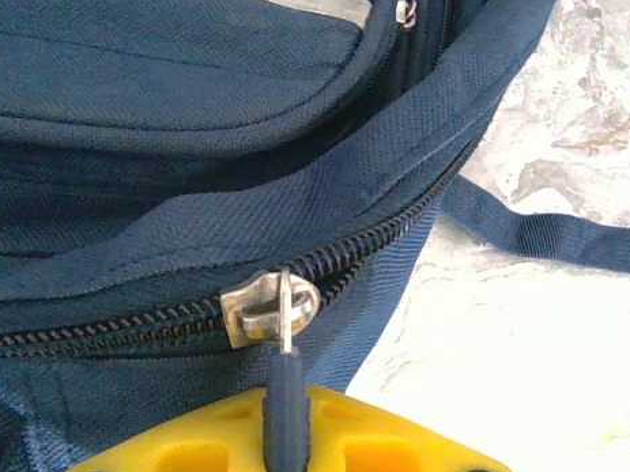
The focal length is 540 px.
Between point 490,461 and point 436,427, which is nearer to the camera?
point 490,461

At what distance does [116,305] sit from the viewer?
99mm

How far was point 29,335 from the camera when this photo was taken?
10.1cm

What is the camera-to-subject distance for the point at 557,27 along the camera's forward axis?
1.017ft

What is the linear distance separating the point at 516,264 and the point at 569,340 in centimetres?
3.8

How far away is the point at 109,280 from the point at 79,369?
35 millimetres

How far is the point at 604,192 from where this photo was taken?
0.909ft

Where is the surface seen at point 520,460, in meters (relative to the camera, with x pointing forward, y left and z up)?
(0.214, -0.078, -0.086)

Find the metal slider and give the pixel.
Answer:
[268,302]

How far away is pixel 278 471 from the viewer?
0.07 metres

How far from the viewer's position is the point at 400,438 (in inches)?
2.87

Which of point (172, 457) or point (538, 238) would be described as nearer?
point (172, 457)

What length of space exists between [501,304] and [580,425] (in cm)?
5.6

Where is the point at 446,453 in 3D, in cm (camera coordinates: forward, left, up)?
(7.0, -1.6, -2.7)

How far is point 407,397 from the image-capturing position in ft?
0.68

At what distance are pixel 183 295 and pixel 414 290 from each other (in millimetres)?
141

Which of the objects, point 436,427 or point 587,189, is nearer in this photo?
point 436,427

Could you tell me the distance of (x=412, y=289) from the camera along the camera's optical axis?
0.22 metres
